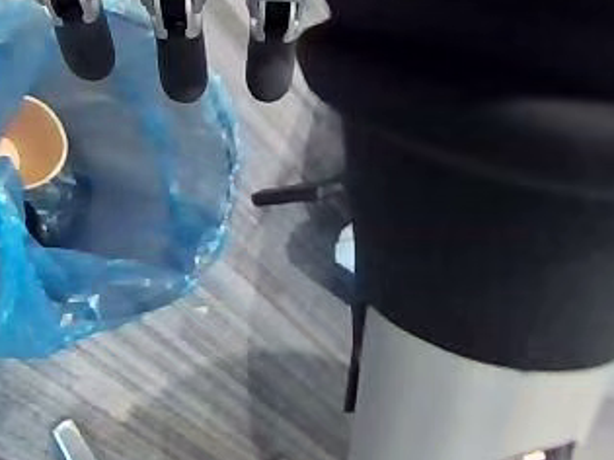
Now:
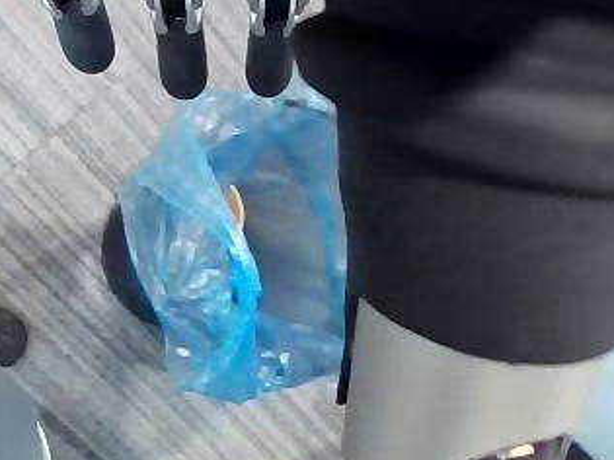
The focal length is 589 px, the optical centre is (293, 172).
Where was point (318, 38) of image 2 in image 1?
on the gripper
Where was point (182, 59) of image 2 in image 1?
on the gripper
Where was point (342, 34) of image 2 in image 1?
on the gripper
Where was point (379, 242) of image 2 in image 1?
on the gripper
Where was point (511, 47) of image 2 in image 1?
on the gripper
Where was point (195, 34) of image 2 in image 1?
on the gripper
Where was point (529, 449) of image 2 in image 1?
on the gripper
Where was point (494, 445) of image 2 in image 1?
on the gripper
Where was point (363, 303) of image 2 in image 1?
on the gripper
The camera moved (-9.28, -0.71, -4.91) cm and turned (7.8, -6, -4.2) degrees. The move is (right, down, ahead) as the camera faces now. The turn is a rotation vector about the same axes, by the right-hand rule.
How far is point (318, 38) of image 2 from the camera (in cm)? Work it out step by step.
Same point in image 1: it moves with the camera, so can't triangulate
Estimated depth ≈ 6.4 cm
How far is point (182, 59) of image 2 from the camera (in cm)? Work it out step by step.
Same point in image 1: it moves with the camera, so can't triangulate
Estimated depth ≈ 18.4 cm
